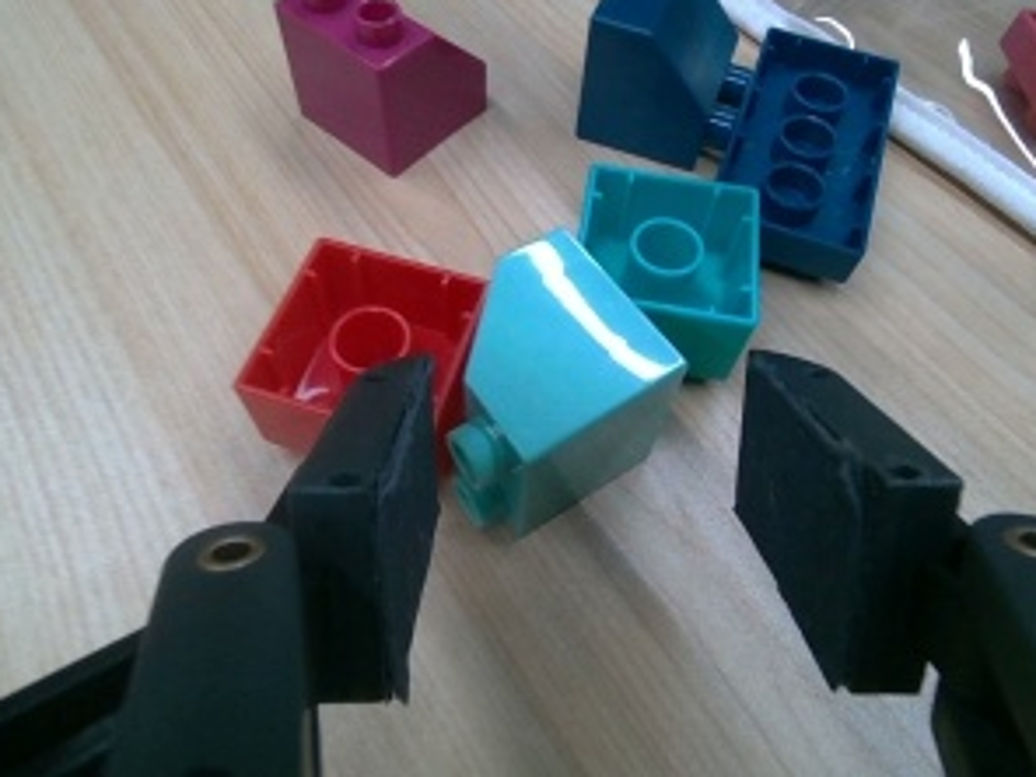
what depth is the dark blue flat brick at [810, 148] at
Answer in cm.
16.8 cm or so.

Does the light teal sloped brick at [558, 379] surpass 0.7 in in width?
yes

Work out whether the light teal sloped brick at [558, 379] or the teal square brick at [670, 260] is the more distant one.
The teal square brick.

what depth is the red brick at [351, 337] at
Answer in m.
Roughly 0.125 m.

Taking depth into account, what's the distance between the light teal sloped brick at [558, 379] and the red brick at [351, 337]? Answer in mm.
Just about 38 mm.

